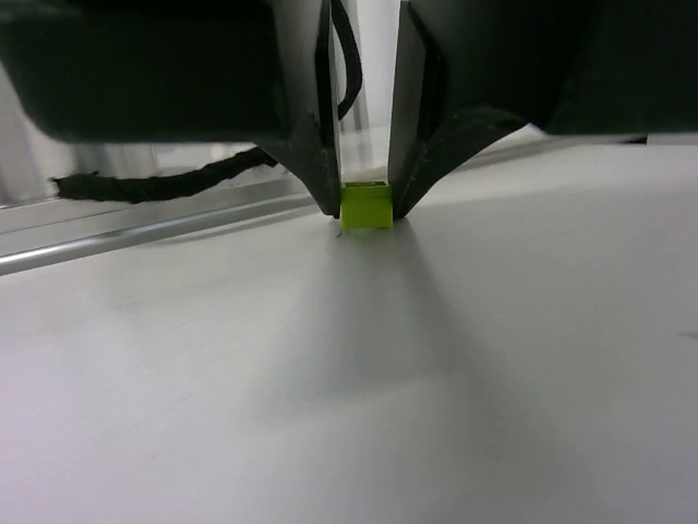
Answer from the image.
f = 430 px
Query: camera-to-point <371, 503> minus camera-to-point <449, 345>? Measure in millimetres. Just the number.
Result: -25
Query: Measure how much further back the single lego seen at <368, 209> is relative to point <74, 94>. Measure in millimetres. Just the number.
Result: 103
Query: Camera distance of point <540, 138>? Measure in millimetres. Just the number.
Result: 251
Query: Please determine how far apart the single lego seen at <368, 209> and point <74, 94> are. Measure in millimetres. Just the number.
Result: 106
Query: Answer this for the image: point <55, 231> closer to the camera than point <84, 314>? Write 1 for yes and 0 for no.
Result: 0
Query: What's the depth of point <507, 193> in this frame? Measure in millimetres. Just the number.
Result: 156
